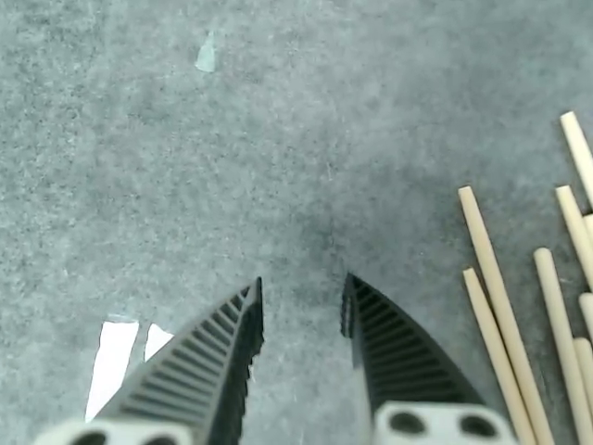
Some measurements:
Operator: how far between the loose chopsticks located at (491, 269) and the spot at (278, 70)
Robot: 11.2 cm
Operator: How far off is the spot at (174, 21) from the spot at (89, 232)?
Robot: 9.2 cm
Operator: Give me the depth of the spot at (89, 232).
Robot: 17.0 cm
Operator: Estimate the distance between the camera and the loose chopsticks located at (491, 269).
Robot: 15.7 cm
